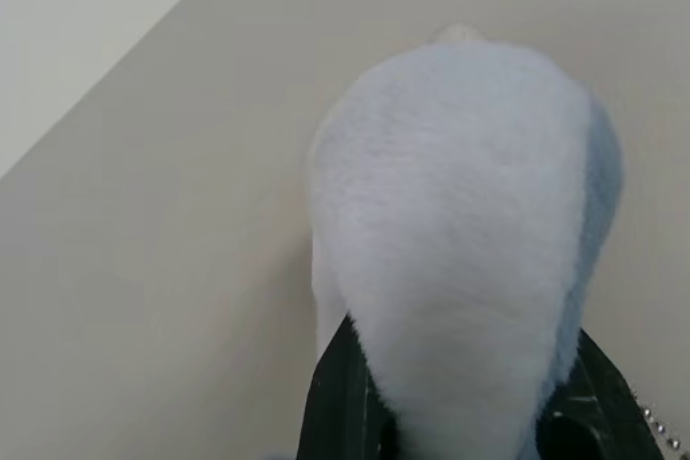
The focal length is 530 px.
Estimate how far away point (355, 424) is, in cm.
6.0
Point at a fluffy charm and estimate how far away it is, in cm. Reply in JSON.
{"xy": [464, 163], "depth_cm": 6.5}
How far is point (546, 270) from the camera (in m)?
0.063
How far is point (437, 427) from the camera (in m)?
0.062
